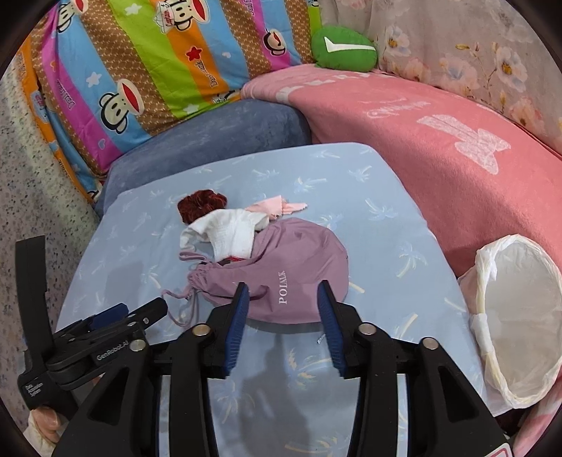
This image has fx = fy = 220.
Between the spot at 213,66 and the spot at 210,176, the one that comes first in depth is the spot at 210,176.
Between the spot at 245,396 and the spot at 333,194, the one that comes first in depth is the spot at 245,396.
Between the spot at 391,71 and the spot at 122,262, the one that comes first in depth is the spot at 122,262.
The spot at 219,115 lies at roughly 754 millimeters from the camera.
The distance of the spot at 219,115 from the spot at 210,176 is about 518 millimeters.
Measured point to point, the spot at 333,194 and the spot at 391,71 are 1038 millimeters apart.
